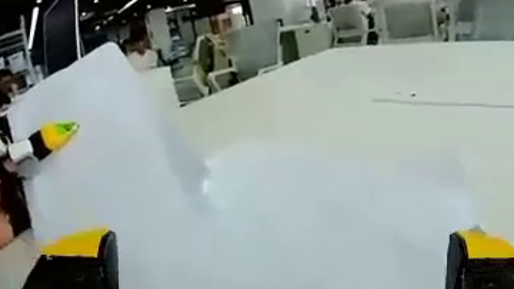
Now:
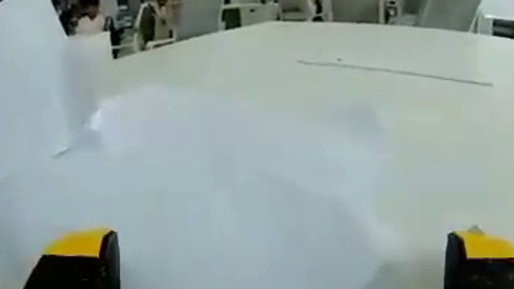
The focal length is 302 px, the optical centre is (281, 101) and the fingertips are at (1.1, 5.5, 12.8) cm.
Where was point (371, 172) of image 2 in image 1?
[457, 211]
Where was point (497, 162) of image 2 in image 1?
out of view
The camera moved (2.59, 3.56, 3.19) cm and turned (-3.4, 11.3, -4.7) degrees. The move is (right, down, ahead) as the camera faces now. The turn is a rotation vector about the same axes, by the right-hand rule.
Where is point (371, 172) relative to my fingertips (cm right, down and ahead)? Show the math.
Match in image 1: (457, 211)
Lens distortion: too large to triangulate
Estimated depth ≈ 18.7 cm
Right of the camera ≈ 5.9 cm
Down from the camera ≈ 4.7 cm
From the fingertips = (right, down, depth) − fingertips = (5.9, 4.7, 18.7) − (1.1, 5.5, 12.8) = (4.8, -0.8, 5.9) cm
Between the fingers? no
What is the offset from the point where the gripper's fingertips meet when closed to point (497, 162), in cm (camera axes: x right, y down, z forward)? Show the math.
Match in image 1: out of view, so can't triangulate
Estimated depth ≈ 17.6 cm
Right of the camera ≈ 15.8 cm
Down from the camera ≈ 4.5 cm
From the fingertips = (right, down, depth) − fingertips = (15.8, 4.5, 17.6) − (1.1, 5.5, 12.8) = (14.7, -1.0, 4.8) cm
Between the fingers? no
